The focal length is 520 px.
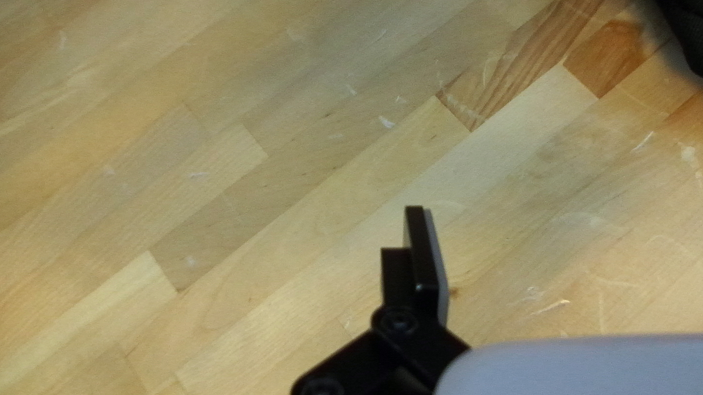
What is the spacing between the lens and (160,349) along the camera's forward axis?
0.24m

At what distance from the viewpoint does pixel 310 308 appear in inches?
9.44

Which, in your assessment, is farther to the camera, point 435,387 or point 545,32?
point 545,32

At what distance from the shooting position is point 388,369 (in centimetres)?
10.0

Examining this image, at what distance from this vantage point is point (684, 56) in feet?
0.85

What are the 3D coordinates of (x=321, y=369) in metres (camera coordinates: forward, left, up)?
(0.100, 0.006, -0.034)

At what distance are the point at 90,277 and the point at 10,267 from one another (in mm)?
42

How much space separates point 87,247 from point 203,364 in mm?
84

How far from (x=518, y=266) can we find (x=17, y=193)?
0.25 metres

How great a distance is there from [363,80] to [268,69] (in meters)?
0.05

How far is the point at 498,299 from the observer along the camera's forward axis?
23.4cm

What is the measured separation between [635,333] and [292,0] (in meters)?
0.24

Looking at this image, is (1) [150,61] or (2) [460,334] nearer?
(2) [460,334]

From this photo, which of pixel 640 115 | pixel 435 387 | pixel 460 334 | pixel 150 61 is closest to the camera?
pixel 435 387

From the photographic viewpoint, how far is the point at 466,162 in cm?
25.3

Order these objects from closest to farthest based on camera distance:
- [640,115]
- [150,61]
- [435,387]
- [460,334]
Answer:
1. [435,387]
2. [460,334]
3. [640,115]
4. [150,61]

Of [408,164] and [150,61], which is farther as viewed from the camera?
[150,61]

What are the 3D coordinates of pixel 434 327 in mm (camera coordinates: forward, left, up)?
(102, -17, -26)

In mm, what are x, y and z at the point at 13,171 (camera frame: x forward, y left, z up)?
(272, 176, 14)

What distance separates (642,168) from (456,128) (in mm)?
91

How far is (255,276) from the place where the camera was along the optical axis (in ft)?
0.81

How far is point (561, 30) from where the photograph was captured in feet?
0.88

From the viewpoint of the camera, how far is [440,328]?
0.10 m
